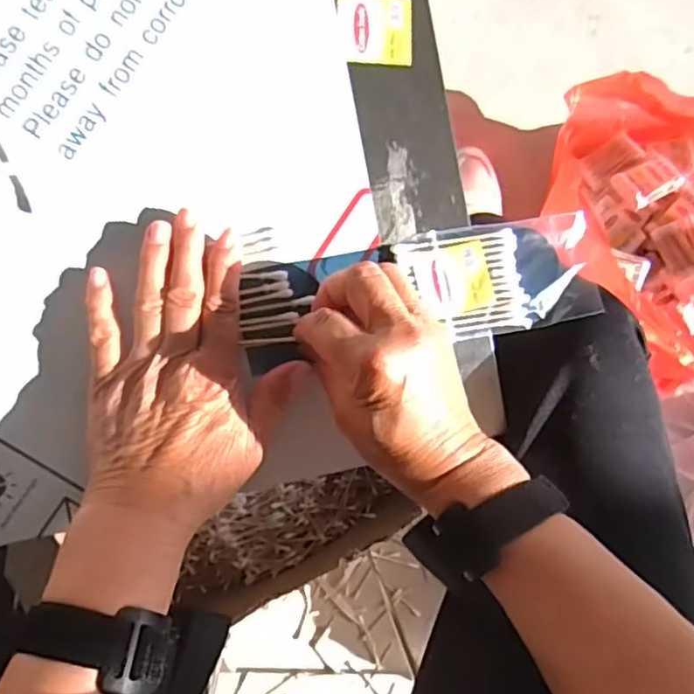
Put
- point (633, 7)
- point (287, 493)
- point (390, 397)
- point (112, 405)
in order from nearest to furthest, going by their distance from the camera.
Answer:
point (390, 397) → point (112, 405) → point (287, 493) → point (633, 7)

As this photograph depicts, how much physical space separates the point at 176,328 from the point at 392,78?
0.637 ft

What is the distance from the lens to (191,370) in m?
0.330

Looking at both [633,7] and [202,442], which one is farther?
[633,7]

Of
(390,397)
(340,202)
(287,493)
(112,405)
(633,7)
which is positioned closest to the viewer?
(390,397)

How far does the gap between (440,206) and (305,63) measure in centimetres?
11.4

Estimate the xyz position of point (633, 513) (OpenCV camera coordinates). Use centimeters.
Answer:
(16.3, 9.5, 34.5)

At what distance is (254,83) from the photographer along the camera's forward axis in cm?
37.3

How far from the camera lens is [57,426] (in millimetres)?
351

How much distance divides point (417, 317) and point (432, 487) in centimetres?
8.6

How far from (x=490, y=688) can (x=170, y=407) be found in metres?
0.230

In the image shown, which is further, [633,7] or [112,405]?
[633,7]

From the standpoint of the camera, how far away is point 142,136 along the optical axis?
363 millimetres

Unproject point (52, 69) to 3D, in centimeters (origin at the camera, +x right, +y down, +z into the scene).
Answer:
(-16.0, -15.1, 35.9)

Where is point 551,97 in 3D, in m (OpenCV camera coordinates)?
(0.282, -0.342, 0.865)

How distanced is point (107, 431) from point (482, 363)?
215 mm

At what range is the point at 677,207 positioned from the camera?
2.533ft

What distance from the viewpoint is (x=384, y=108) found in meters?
0.378

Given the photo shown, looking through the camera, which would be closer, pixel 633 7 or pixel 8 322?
pixel 8 322

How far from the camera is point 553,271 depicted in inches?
15.08

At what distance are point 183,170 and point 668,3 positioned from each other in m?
0.857

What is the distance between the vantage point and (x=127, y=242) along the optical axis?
36.2cm

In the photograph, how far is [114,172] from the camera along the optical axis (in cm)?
36.1
